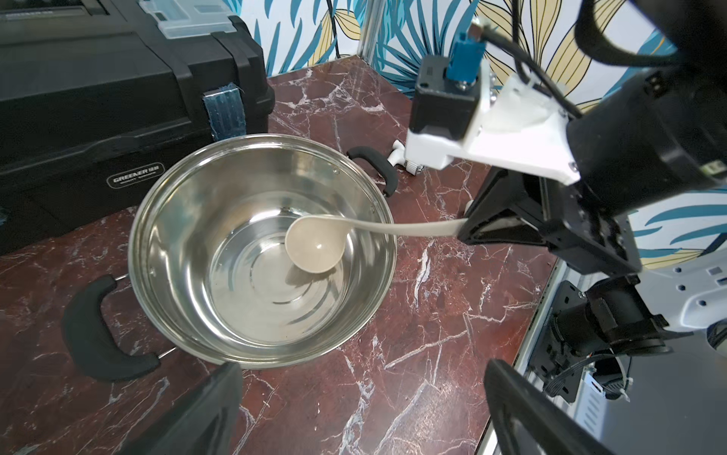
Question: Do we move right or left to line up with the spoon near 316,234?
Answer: Left

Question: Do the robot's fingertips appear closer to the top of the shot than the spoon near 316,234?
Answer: No

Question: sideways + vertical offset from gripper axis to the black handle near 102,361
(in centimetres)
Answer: 18.1 centimetres to the left; 6.9 centimetres down

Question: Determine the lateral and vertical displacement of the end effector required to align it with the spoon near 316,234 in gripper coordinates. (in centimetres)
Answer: 6.3 centimetres to the left; 7.7 centimetres down

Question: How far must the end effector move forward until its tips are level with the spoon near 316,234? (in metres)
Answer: 0.242 metres

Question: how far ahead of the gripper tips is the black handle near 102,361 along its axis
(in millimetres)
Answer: 55 millimetres

